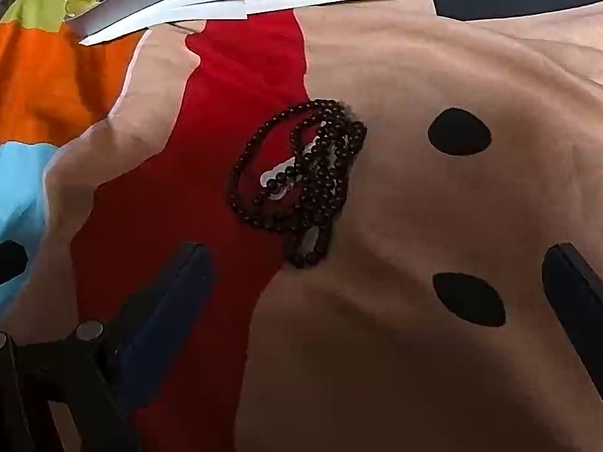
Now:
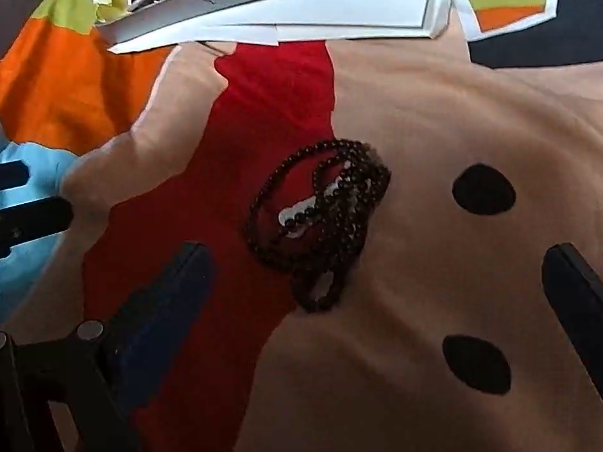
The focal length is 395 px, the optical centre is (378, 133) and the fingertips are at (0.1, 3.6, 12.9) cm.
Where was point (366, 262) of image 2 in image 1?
[349, 212]
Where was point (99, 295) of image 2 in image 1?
[91, 283]
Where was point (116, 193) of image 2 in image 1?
[98, 176]
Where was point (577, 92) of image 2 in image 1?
[543, 37]
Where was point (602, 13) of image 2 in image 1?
out of view
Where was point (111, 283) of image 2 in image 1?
[102, 268]
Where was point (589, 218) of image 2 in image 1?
[566, 154]
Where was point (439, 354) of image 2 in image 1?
[431, 292]
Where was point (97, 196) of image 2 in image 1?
[80, 182]
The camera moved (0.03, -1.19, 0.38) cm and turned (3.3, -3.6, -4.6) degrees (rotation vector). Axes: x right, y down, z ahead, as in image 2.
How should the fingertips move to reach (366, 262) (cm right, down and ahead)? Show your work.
Match in image 1: (349, 212)
Lens distortion: too large to triangulate
Depth by eye ~ 16.7 cm
Right of the camera ~ -0.5 cm
Down from the camera ~ 5.7 cm
Offset = (right, down, depth) - fingertips = (-0.5, 5.7, 16.7) - (0.1, 3.6, 12.9) = (-0.6, 2.1, 3.8) cm
Would closing now pinch that exact spot? no
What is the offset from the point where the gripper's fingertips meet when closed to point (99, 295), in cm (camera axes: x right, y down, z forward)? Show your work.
Match in image 1: (91, 283)
Lens distortion: too large to triangulate
Depth by eye ~ 14.9 cm
Right of the camera ~ -14.0 cm
Down from the camera ~ 8.1 cm
Offset = (right, down, depth) - fingertips = (-14.0, 8.1, 14.9) - (0.1, 3.6, 12.9) = (-14.1, 4.5, 2.0) cm
Would closing now pinch that exact spot? no
